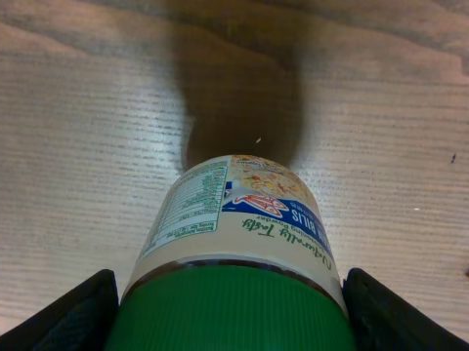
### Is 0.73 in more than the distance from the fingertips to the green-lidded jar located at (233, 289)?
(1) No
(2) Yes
(1)

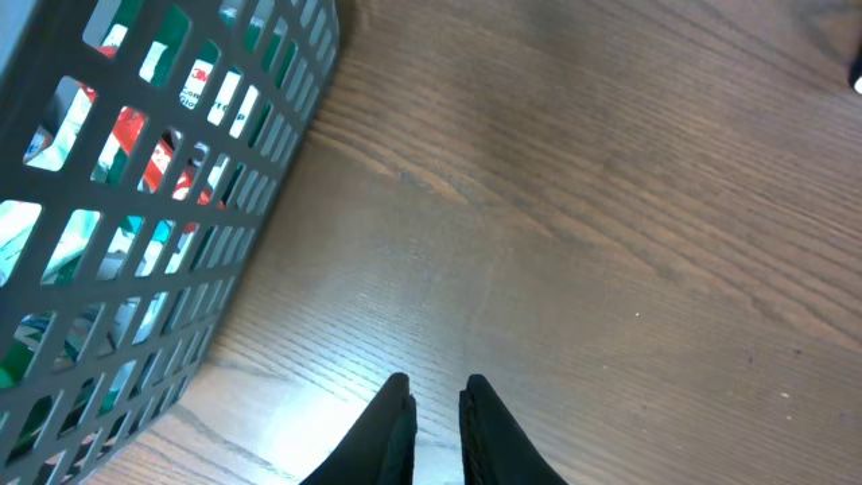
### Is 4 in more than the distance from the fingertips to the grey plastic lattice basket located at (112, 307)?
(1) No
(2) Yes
(1)

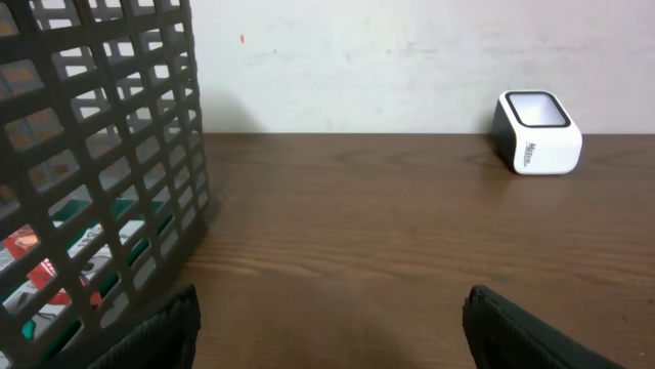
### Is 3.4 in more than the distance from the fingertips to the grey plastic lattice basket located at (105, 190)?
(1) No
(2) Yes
(1)

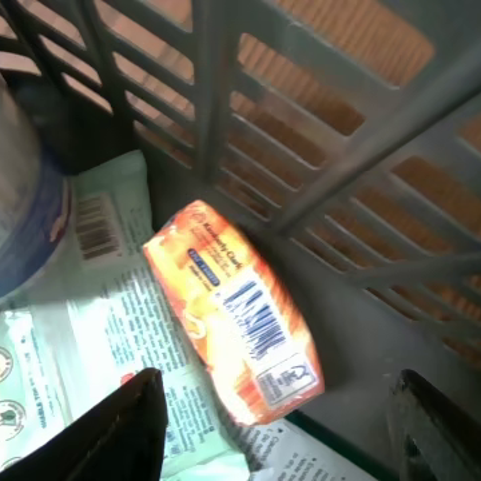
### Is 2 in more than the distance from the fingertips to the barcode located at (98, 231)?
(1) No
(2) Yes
(1)

